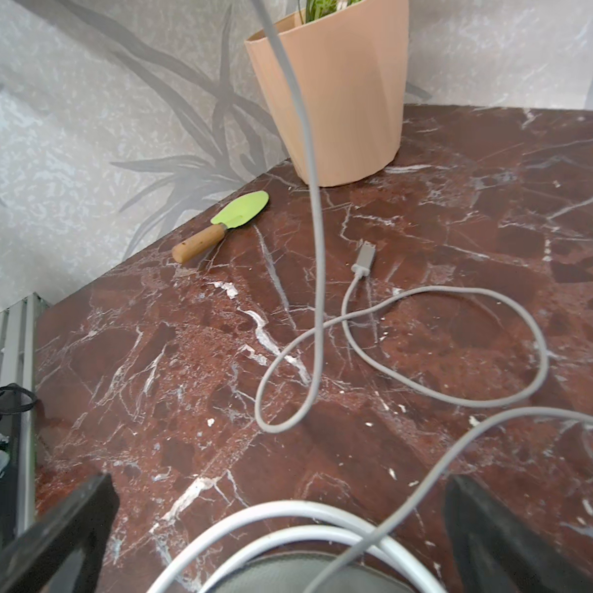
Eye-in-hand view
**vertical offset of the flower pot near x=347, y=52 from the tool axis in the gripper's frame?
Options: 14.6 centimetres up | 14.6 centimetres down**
14.6 centimetres up

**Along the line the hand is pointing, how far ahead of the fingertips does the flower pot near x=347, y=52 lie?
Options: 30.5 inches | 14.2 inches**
14.2 inches

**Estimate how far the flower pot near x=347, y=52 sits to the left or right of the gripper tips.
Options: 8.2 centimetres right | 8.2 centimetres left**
8.2 centimetres right

